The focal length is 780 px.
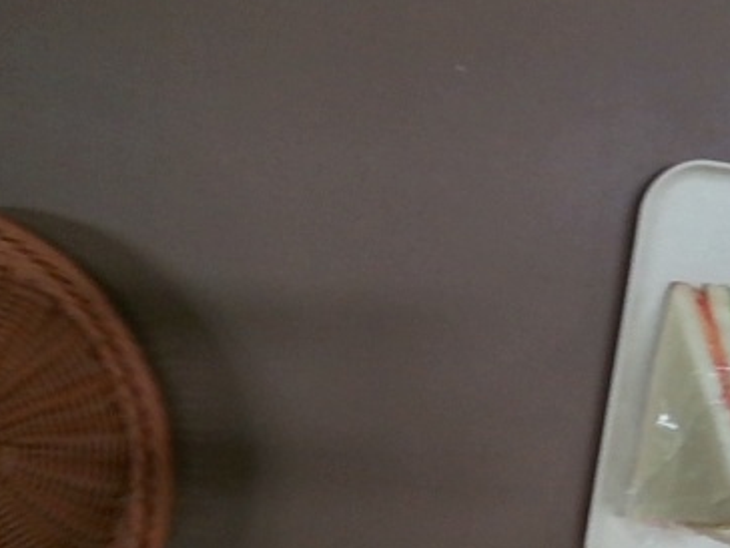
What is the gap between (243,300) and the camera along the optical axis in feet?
1.56

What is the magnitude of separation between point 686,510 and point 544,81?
0.866 feet

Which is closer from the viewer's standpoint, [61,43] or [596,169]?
[596,169]

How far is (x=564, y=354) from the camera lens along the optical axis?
450mm

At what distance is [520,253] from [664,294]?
0.09m

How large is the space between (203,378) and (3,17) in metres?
0.23

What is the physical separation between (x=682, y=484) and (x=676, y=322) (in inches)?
3.81

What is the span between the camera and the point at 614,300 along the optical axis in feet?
1.46

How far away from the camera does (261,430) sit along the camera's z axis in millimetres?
477

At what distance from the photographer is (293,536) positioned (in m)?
0.48

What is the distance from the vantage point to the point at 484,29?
452 millimetres

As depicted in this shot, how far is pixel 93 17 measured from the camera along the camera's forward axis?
19.06 inches

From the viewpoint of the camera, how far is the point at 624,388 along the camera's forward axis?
0.44m

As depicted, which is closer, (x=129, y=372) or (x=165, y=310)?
(x=129, y=372)

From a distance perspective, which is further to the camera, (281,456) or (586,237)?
(281,456)

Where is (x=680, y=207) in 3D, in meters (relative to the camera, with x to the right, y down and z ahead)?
(0.184, -0.039, 0.438)

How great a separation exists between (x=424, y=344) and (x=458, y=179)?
0.10m

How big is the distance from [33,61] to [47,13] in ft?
0.09

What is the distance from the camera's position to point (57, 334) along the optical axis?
47.2 centimetres

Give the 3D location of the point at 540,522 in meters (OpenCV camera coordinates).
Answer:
(0.107, 0.152, 0.454)

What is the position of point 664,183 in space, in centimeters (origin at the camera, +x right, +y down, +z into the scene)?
(17.4, -5.3, 43.9)
